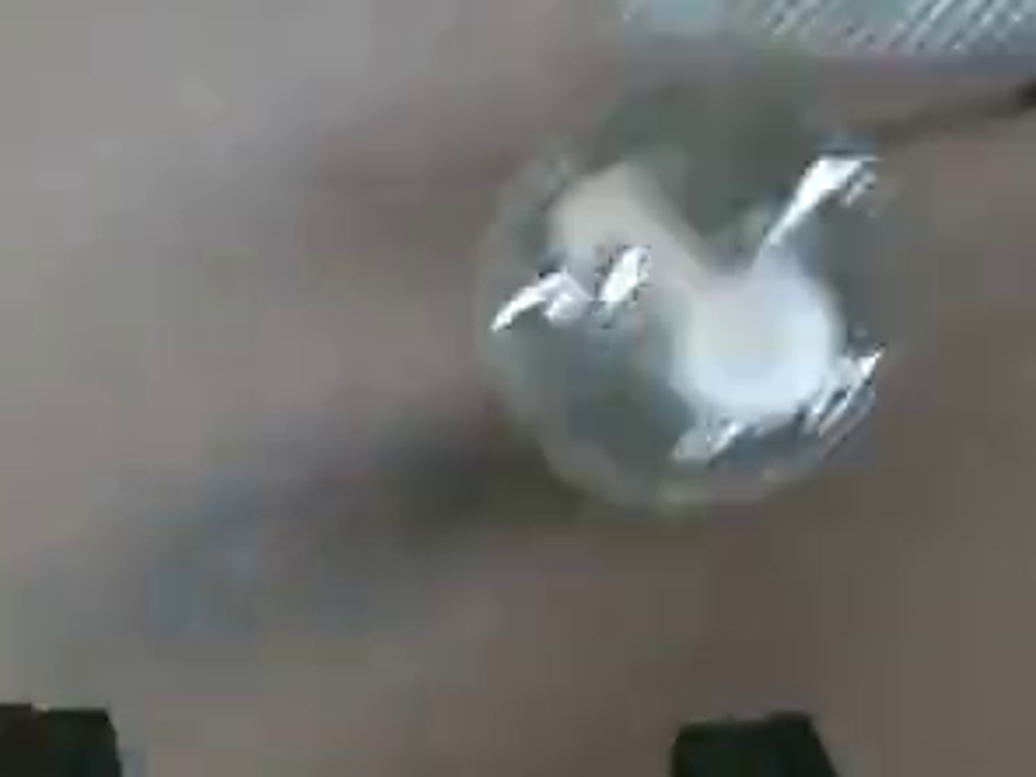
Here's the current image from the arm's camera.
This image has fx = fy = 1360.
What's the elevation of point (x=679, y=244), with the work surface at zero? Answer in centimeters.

0.0 centimeters

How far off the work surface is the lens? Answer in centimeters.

28.5 centimeters

